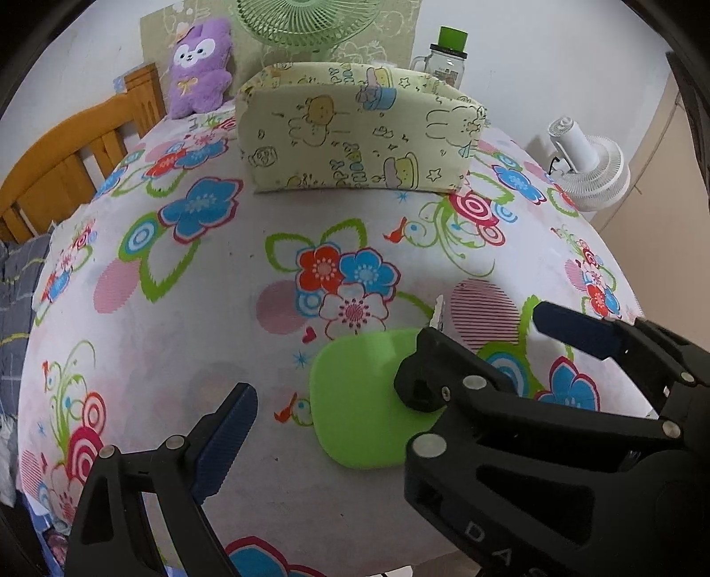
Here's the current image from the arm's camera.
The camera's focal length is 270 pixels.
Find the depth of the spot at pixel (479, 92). Around 0.481 meters.
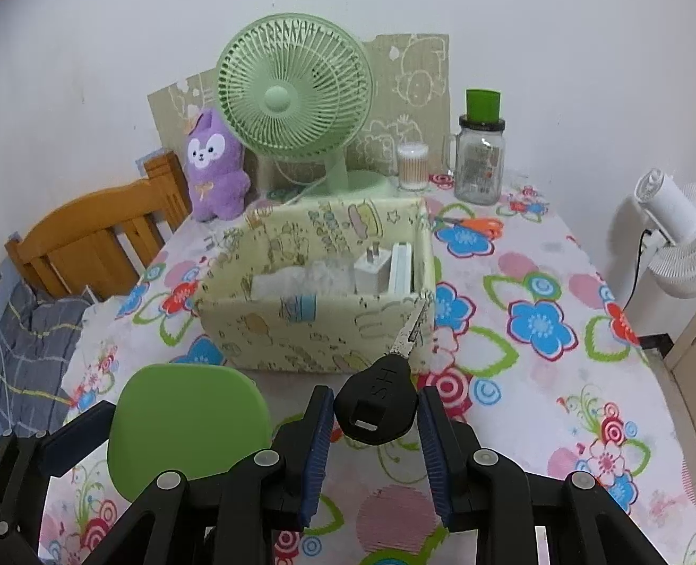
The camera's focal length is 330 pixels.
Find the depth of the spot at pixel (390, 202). Around 0.332 meters.
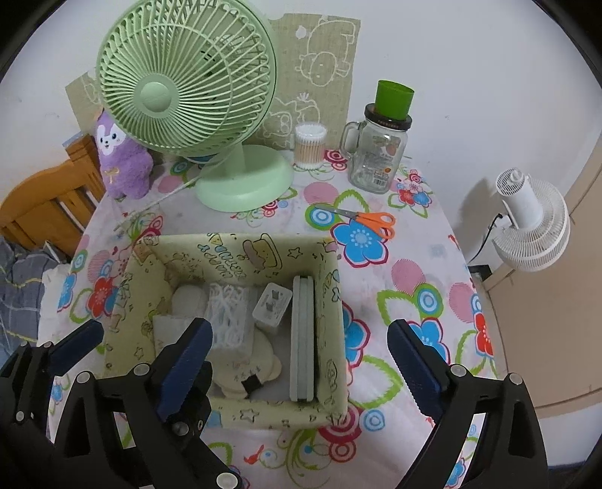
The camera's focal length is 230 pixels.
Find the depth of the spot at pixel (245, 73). Around 0.147 meters.
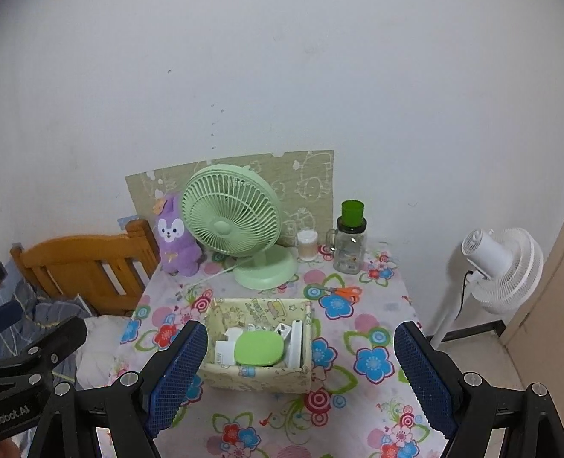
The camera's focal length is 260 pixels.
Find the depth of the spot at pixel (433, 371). Around 0.069 meters.
